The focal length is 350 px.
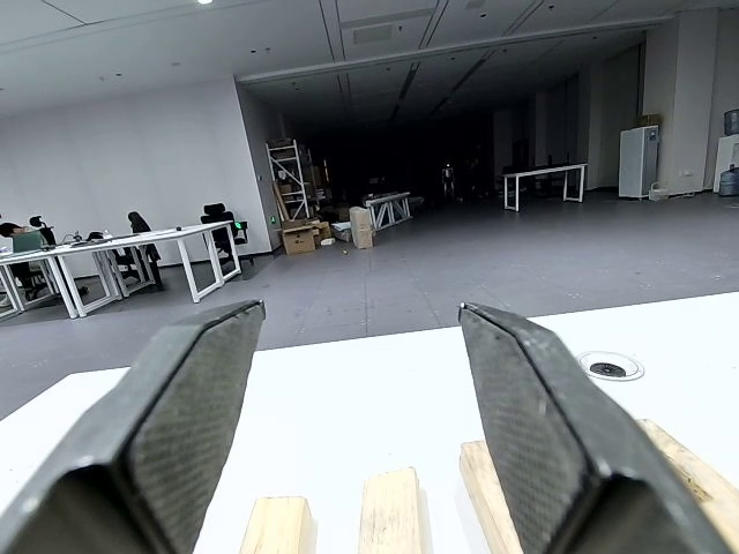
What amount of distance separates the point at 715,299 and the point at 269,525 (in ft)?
1.90

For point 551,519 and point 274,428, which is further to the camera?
point 274,428

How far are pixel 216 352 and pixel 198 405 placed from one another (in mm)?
12

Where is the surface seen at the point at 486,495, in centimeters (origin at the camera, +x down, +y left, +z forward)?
(11.8, -6.9, 20.7)

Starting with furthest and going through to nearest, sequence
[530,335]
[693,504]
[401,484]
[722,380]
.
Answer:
[722,380], [401,484], [530,335], [693,504]

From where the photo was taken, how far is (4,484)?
11.88 inches

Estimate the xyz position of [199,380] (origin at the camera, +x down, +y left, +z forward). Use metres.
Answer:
(0.016, 0.032, 0.066)

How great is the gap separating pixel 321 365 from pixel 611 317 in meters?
0.37

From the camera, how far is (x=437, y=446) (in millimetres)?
282

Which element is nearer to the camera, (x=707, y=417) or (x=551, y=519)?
(x=551, y=519)

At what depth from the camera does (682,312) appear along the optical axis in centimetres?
43.5

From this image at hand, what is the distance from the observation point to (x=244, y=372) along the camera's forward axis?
8.6 cm

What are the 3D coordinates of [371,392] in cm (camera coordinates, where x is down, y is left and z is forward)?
(10.2, -0.2, 36.3)

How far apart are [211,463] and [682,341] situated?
0.48 m

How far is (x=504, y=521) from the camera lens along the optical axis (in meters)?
0.19

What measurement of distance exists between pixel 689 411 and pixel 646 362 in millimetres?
76

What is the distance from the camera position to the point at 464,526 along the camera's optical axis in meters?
0.22

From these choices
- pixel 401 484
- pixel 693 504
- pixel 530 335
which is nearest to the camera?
pixel 693 504

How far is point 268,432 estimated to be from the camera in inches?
12.90

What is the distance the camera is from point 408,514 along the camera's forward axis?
0.676ft

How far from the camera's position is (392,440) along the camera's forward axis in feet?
0.97

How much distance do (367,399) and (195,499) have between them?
0.984 ft

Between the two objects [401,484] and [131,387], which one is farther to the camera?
[401,484]
